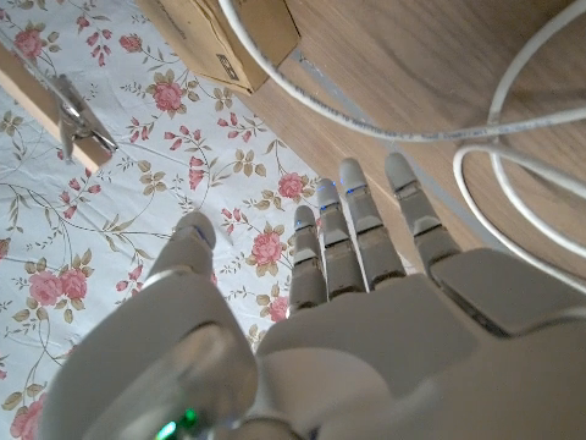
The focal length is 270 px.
* **straight-line distance the spot at pixel (90, 81) to the spot at pixel (191, 142) (cm):** 22.3
* **the spot at pixel (6, 268) ↔ the spot at pixel (479, 161) distance (cm):** 72.4
* **the spot at pixel (191, 142) depth (from camera) (cm):** 53.3
